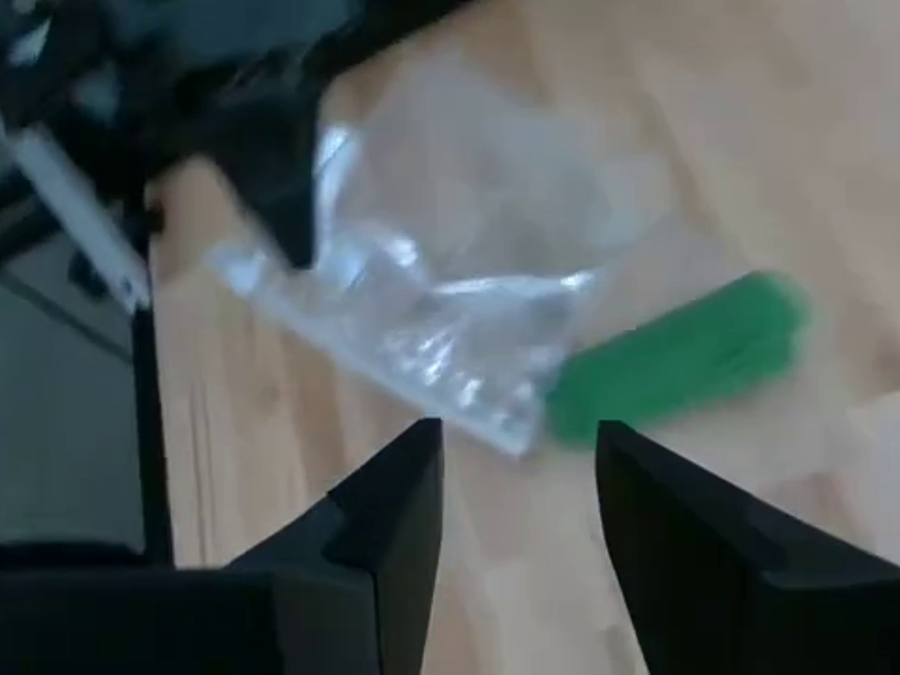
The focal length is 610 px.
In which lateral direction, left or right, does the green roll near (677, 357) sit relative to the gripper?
That's right.
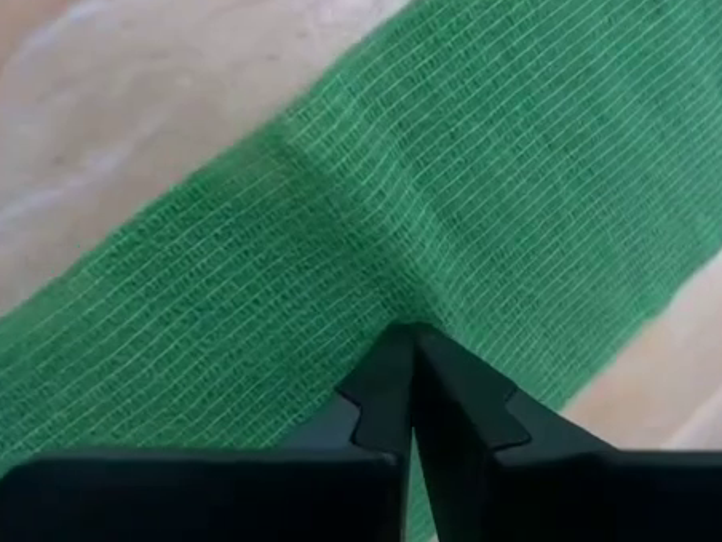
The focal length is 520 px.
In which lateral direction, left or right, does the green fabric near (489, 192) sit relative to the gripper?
That's right.
